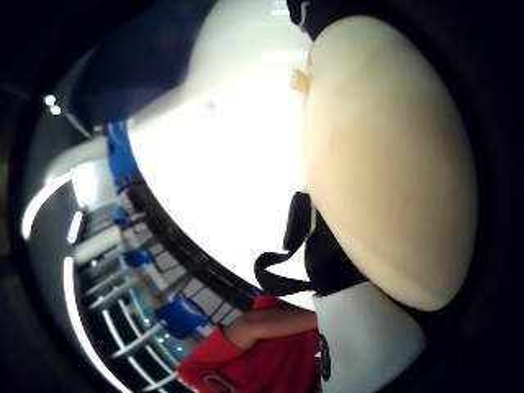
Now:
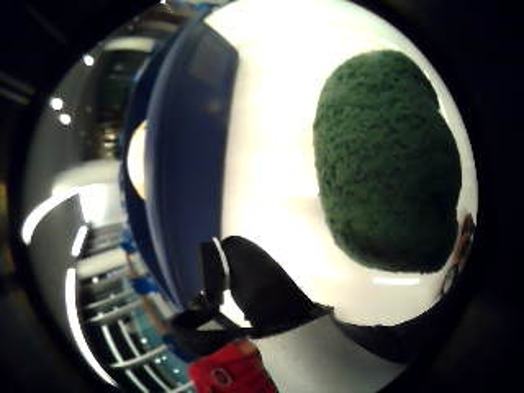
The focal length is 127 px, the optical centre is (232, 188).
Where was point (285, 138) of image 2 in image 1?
out of view
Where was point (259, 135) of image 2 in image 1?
out of view
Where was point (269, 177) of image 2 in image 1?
out of view
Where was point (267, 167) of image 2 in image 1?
out of view
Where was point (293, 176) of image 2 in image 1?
out of view
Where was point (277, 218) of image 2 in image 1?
out of view
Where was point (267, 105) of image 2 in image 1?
out of view
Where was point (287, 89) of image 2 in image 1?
out of view
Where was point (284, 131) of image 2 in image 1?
out of view
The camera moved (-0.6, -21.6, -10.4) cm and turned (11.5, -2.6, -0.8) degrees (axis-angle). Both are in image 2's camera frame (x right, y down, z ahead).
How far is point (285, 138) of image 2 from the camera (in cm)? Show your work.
Match in image 1: out of view, so can't triangulate
Depth ≈ 13.4 cm
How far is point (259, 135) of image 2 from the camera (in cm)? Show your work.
Match in image 1: out of view, so can't triangulate
Depth ≈ 15.1 cm
